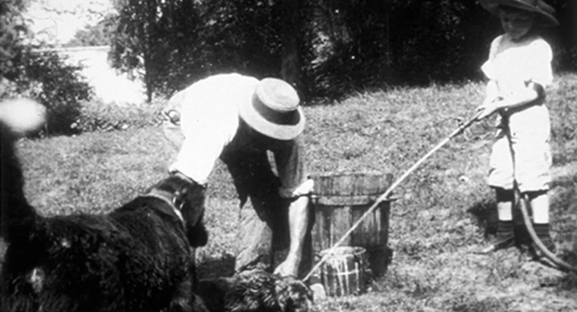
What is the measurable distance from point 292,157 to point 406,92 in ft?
25.5

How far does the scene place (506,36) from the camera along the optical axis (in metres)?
5.33

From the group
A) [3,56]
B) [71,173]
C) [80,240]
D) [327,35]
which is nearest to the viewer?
[80,240]

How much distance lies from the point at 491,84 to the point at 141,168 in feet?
18.0

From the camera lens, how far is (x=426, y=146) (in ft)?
28.4

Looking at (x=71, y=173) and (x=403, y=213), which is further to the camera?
(x=71, y=173)

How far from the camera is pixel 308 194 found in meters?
4.49

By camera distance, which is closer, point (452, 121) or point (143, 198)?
point (143, 198)

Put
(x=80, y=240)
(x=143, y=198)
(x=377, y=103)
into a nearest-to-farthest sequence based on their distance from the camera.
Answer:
1. (x=80, y=240)
2. (x=143, y=198)
3. (x=377, y=103)

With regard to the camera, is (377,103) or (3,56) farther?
(377,103)

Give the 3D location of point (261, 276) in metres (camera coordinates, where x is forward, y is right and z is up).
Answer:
(4.25, -0.17, -0.79)

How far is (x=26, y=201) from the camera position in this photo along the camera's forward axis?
270 centimetres

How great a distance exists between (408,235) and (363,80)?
1183 cm

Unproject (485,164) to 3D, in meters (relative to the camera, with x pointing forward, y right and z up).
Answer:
(7.95, 2.40, -0.10)

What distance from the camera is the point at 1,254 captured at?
363cm

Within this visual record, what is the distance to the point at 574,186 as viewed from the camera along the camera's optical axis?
678cm

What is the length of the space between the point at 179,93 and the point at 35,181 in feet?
15.0

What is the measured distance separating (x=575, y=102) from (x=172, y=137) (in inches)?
258

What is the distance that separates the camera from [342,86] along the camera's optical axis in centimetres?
1764

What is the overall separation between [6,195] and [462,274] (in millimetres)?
3484

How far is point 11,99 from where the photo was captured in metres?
5.48

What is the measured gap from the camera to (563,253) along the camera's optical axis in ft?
17.0

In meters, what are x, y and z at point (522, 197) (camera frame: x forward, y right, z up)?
(5.09, 1.83, -0.32)
